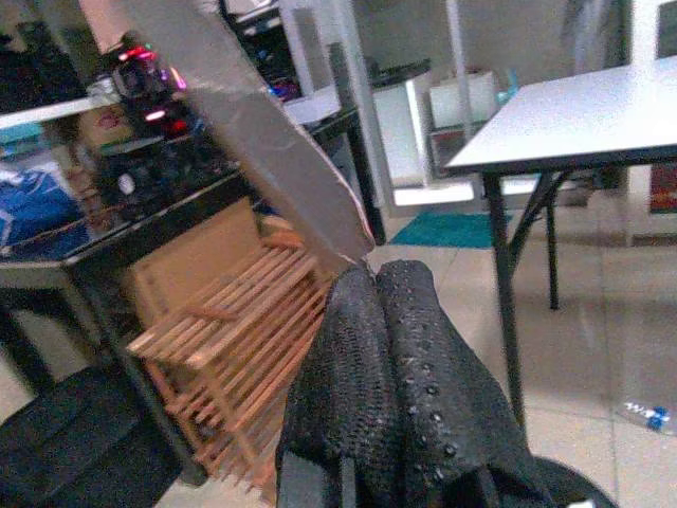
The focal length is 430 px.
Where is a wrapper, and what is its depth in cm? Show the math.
Pixel: (254, 139)
Edges: (219, 142), (272, 96)
Size in the image = √((272 − 219)² + (142 − 96)²) = 70 px
True size ≈ 1.7 cm
Distance = focal length × true size ÷ size in the image = 430 × 1.7 ÷ 70 = 10.4 cm
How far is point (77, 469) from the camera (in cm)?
92.5
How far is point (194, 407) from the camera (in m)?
0.978
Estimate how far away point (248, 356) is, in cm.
113.3
